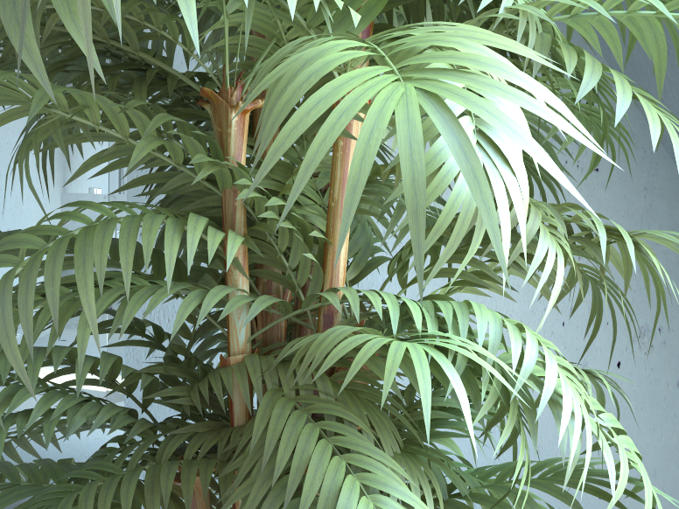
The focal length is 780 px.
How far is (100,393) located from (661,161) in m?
1.48

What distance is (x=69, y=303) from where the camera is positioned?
26.9 inches

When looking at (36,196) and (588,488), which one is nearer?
(36,196)

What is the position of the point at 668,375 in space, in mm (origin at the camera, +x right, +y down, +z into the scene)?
(818, 302, 1949)

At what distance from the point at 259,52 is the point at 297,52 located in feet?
1.05

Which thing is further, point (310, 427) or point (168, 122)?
point (168, 122)

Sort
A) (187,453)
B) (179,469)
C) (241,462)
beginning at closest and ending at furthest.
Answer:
(241,462)
(187,453)
(179,469)

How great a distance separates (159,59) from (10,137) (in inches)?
47.0

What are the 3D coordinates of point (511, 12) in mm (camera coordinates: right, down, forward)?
(155, -218, 701)

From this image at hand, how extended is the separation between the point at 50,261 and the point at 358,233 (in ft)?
1.15

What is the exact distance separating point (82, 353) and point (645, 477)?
1.64ft

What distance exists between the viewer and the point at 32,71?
392 millimetres

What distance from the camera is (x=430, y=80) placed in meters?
0.36

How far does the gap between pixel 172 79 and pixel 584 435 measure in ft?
5.05

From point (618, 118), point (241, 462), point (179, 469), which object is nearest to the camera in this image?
point (618, 118)

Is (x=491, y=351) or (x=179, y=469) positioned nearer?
(x=491, y=351)

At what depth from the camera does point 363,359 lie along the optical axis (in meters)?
0.53

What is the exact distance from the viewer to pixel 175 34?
70cm

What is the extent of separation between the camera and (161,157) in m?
0.71

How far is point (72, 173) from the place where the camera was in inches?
72.1

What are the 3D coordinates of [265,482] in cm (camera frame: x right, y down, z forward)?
(-6, 18, 63)

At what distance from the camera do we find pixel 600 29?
768mm

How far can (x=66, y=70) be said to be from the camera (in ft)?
2.64
